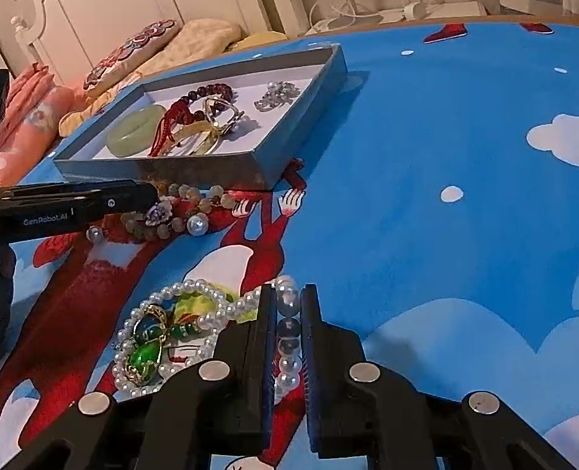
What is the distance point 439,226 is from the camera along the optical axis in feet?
0.60

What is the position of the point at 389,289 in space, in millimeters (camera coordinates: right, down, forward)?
(45, 25, 170)

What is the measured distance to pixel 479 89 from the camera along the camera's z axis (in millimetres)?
257

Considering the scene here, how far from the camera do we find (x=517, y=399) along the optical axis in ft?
0.38

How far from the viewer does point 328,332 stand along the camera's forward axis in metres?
0.10

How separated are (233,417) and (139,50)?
3.783ft

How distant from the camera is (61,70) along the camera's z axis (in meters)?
1.59

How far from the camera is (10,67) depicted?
1797mm

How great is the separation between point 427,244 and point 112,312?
18.6 cm

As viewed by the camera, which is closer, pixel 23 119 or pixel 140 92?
pixel 140 92

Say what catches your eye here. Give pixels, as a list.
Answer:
- pearl necklace [183,293]

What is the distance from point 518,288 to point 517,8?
721mm

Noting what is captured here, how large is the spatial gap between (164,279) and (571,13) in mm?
622

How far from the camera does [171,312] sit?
0.20 meters

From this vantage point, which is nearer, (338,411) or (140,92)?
(338,411)

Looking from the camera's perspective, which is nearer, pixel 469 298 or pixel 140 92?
pixel 469 298

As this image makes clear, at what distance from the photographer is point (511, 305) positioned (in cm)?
14.1

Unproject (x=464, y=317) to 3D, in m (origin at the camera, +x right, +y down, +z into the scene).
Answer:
(0.073, 0.036, 0.146)
